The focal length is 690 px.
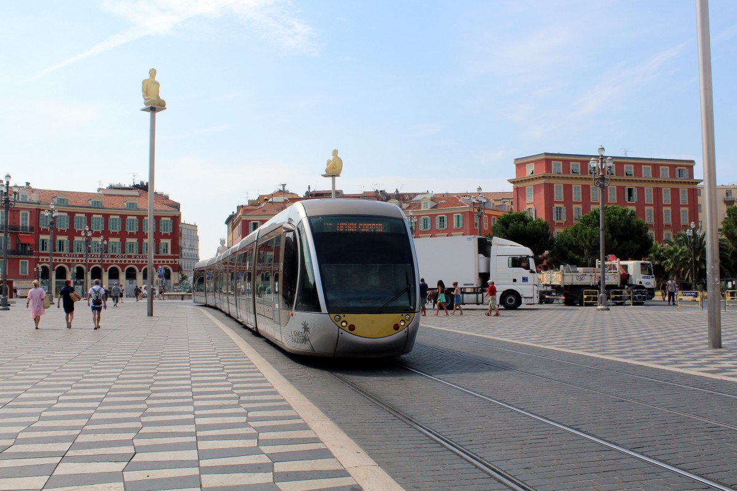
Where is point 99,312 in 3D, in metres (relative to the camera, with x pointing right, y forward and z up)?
(-8.73, 22.36, -2.18)

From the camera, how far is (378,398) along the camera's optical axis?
9.05m

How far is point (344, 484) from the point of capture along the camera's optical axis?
16.6ft

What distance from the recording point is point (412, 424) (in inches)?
290

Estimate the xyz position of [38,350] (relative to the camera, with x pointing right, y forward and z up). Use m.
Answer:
(-7.30, 15.25, -2.31)

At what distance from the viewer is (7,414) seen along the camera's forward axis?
7770 millimetres

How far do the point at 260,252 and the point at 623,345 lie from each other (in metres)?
9.09

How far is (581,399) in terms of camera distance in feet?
29.1

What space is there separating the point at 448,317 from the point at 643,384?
2008 cm

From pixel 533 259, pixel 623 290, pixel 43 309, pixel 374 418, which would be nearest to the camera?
pixel 374 418

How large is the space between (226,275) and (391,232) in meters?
15.8

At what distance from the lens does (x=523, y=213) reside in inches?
2904

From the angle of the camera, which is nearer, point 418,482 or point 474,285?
point 418,482

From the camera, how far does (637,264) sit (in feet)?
141

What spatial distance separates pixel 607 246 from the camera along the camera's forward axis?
68.7 meters

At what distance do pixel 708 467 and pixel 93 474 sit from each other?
490 centimetres

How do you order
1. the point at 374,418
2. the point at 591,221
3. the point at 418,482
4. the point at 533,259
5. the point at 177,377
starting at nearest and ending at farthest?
the point at 418,482 < the point at 374,418 < the point at 177,377 < the point at 533,259 < the point at 591,221

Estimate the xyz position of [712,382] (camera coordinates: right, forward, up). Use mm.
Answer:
(5296, 10633, -2106)

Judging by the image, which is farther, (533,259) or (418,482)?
(533,259)

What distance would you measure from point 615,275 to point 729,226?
31.8m

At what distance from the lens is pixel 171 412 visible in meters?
7.96

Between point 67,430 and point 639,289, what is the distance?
41.0 m

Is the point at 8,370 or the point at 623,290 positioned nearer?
the point at 8,370
